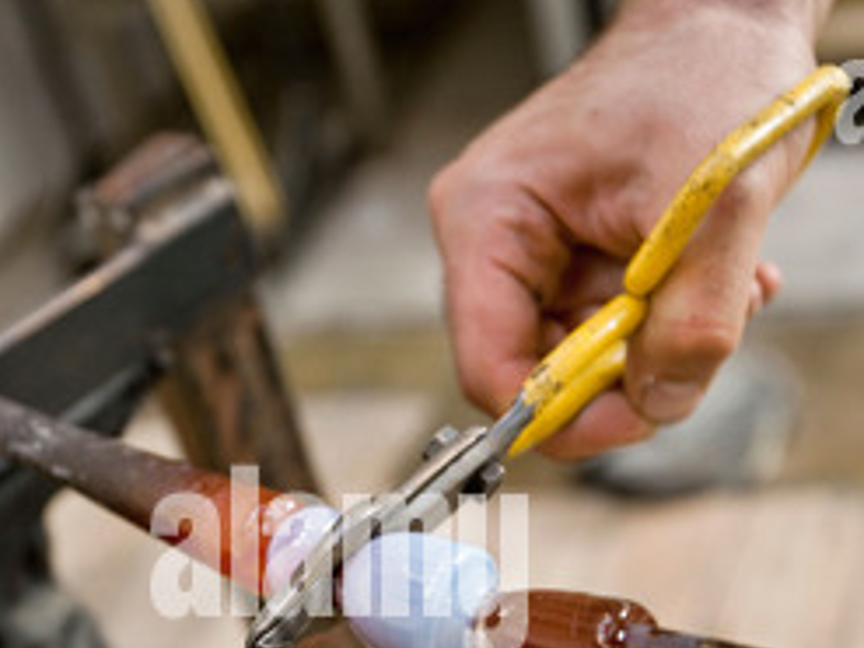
Question: In the real world, how long is the yellow tool handle located at x=662, y=253?
A. 10.0 cm
B. 20.6 cm
C. 7.0 cm
D. 14.4 cm
Answer: D

Question: Compute the depth of the yellow tool handle located at x=662, y=253 in camera coordinates.
A. 103.2 cm
B. 61.5 cm
Answer: B

Question: distance from camera to the yellow handled tongs located at x=547, y=376?
A. 120.5 cm
B. 43.6 cm
C. 85.8 cm
D. 61.2 cm
Answer: D

